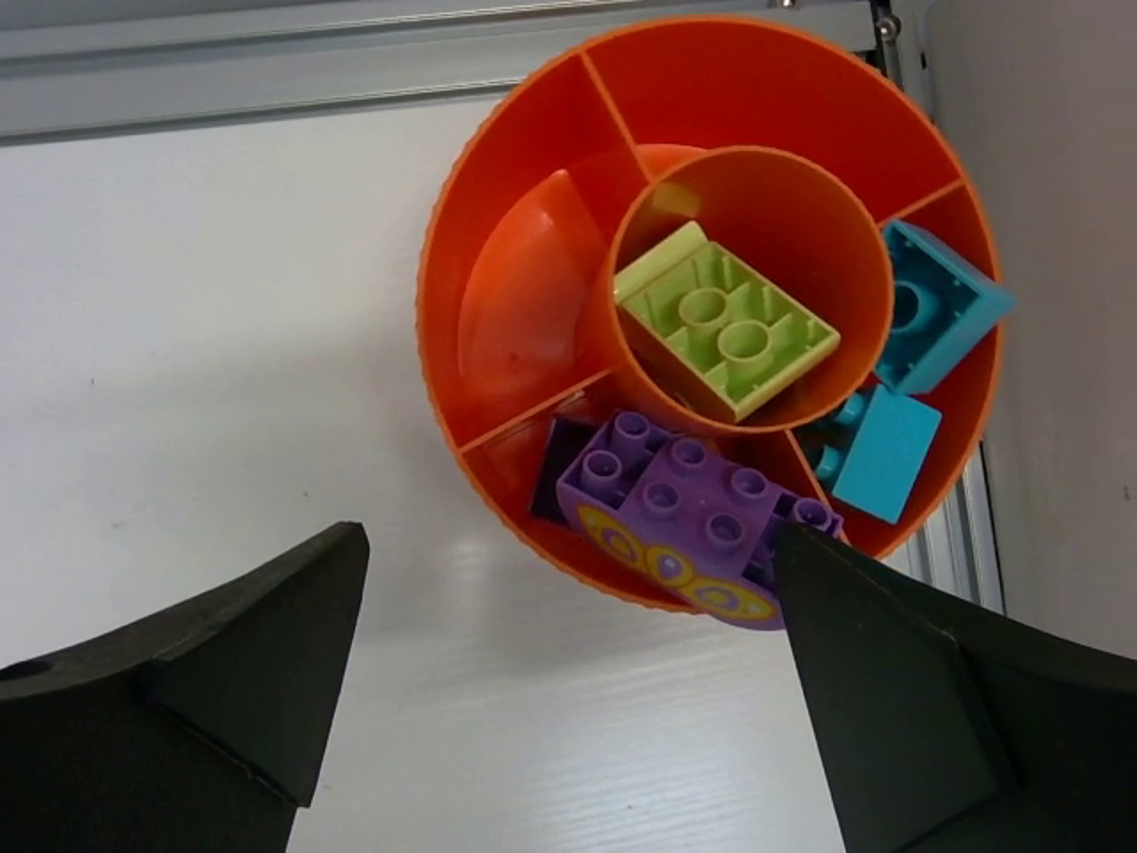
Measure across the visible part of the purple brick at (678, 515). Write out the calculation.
True size ≈ 4.9 cm
Edges: (572, 461), (771, 563)
Size in pixels = √((771 - 572)² + (563 - 461)²) = 224 px
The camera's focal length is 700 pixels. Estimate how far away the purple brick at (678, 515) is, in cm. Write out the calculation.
Distance from the camera = focal length × true size / size in pixels = 700 × 4.9 / 224 = 15.3 cm
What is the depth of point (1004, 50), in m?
0.27
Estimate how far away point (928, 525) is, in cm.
28.9
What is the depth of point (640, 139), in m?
0.23
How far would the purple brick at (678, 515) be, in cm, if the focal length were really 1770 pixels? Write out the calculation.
Distance from the camera = focal length × true size / size in pixels = 1770 × 4.9 / 224 = 38.7 cm
